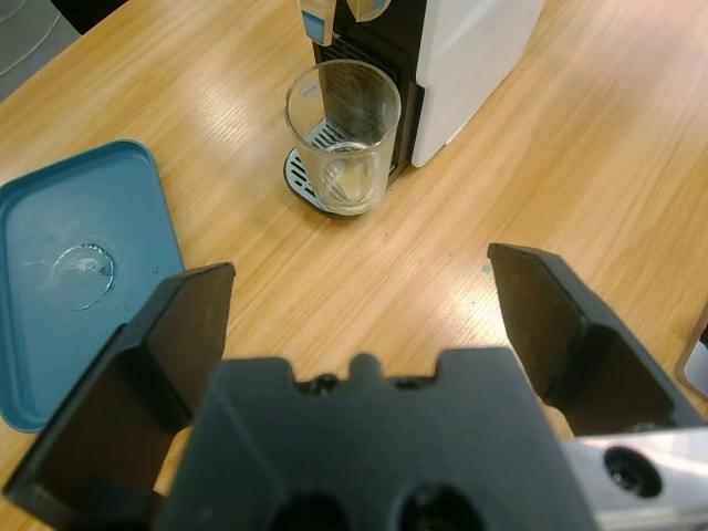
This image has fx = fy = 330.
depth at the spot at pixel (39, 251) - 29.6cm.
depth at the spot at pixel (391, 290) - 28.5cm.
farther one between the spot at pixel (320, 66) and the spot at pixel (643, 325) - The spot at pixel (643, 325).
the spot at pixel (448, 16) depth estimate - 17.1cm.
